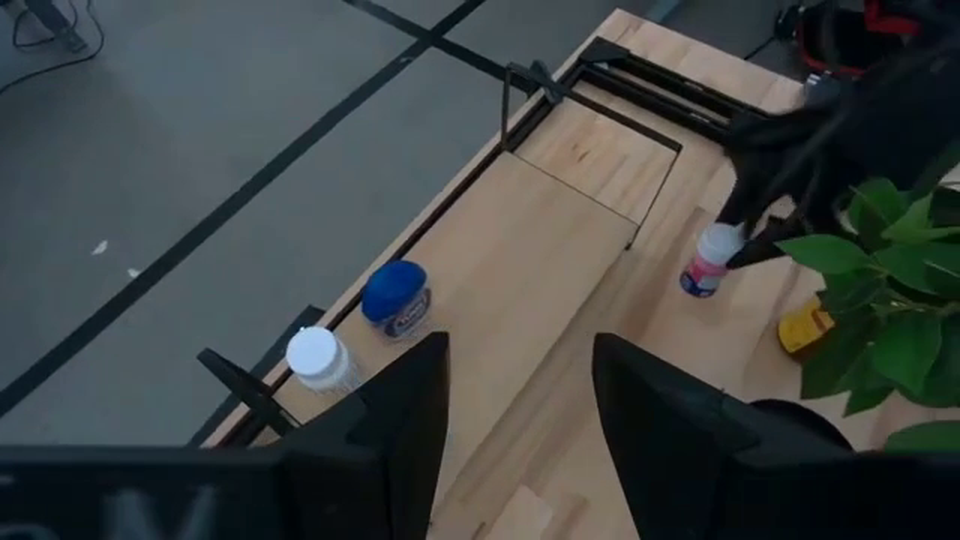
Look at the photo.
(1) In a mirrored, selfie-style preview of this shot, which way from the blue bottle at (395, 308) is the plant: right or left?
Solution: Left
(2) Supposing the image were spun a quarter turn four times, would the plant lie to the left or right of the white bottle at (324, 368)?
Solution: Right
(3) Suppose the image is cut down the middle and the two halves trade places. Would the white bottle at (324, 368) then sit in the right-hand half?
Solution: Yes
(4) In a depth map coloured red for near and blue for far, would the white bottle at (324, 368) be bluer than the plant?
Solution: Yes
